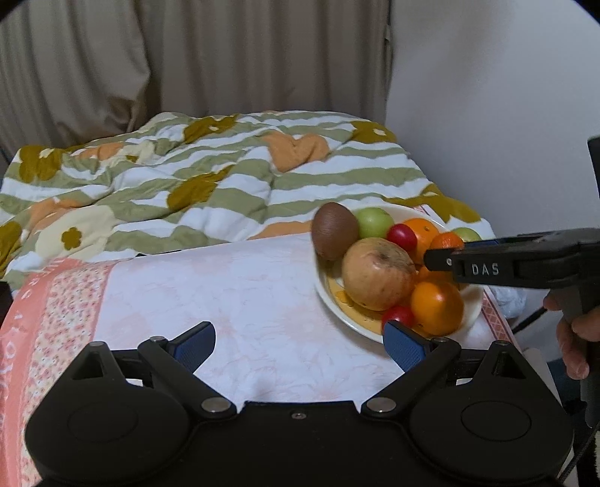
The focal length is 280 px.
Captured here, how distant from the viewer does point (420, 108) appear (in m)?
0.932

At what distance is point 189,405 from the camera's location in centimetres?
6.1

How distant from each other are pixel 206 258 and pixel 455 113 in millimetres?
922

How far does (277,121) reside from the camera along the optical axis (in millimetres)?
1040

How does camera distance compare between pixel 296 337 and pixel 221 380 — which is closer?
pixel 221 380

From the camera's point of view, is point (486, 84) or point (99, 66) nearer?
point (486, 84)

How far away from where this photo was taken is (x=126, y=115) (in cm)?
100.2

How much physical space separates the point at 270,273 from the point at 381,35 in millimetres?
1257

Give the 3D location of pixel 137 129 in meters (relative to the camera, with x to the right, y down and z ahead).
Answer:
(-0.784, -0.636, 1.074)

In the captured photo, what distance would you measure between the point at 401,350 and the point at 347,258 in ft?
0.473

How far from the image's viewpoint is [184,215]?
0.597 m

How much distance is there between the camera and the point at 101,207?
0.621 meters

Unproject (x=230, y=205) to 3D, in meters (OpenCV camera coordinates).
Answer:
(-0.157, -0.127, 0.612)

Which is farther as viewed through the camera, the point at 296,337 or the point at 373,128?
the point at 373,128

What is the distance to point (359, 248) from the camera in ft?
0.831

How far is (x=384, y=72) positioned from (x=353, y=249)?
1232mm

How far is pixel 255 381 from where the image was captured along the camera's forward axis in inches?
9.18
